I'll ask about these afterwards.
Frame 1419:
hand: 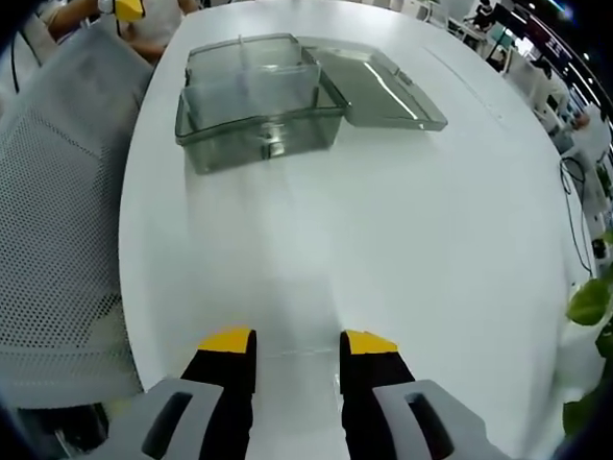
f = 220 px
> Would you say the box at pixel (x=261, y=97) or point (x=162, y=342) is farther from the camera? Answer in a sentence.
It's the box at pixel (x=261, y=97).
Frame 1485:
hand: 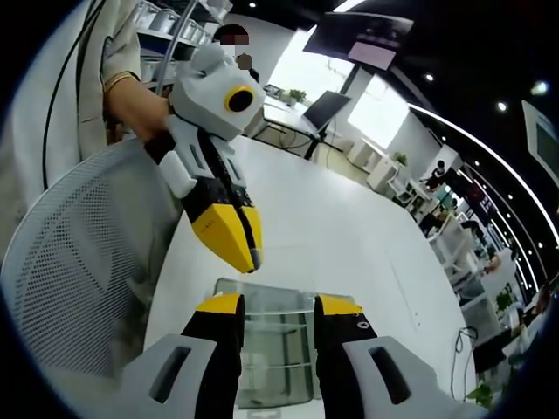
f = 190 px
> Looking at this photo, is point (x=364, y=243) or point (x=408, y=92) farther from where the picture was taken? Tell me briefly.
Looks like point (x=408, y=92).
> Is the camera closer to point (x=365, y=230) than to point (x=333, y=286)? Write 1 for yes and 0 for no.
0
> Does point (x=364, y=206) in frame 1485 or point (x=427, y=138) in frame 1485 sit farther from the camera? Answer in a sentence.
My answer is point (x=427, y=138) in frame 1485.
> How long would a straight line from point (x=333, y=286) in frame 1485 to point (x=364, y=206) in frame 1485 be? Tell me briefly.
Around 47.6 cm.
